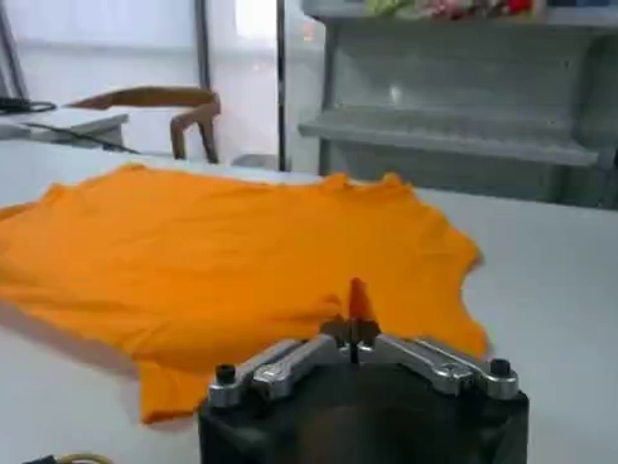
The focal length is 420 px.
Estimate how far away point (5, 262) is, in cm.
38.8
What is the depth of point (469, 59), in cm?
147.8
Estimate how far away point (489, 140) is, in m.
1.27
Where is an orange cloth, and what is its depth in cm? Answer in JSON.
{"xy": [184, 266], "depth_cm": 39.5}
